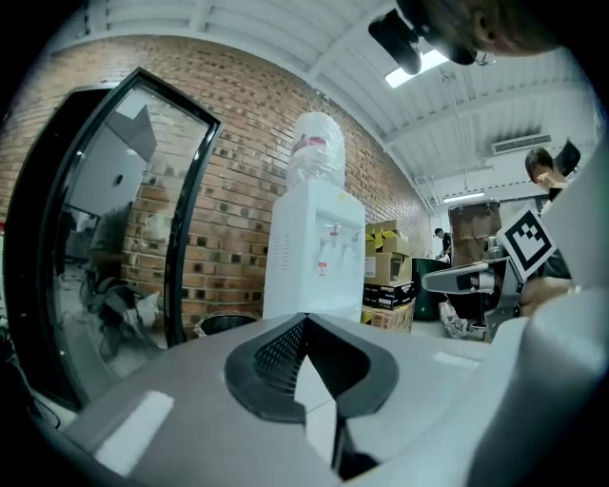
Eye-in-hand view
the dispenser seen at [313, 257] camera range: 419 mm
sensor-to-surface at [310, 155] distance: 515 mm
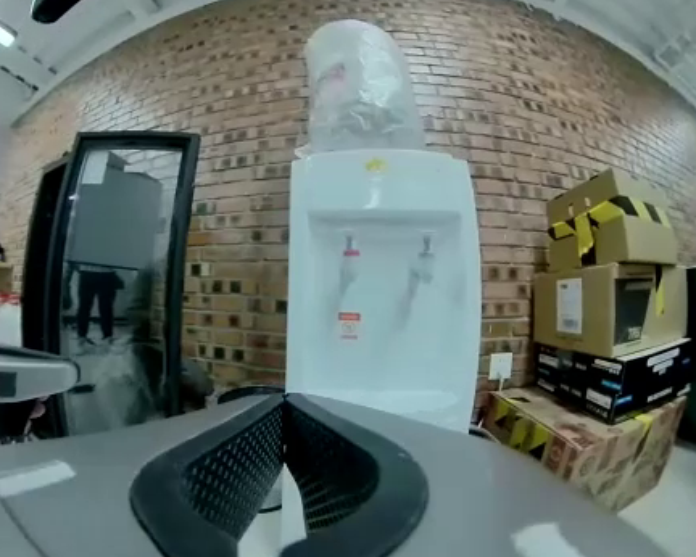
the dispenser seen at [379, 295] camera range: 392 mm
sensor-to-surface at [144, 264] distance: 473 mm
